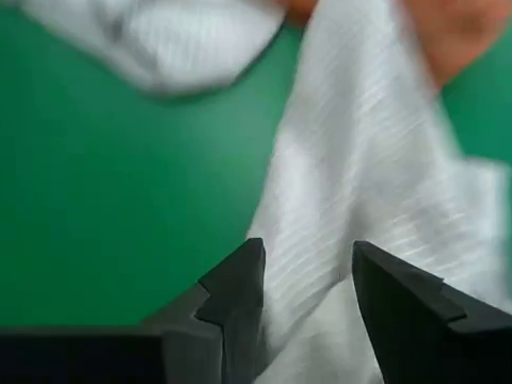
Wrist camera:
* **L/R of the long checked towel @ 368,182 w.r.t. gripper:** right
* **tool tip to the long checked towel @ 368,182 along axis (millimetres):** 118
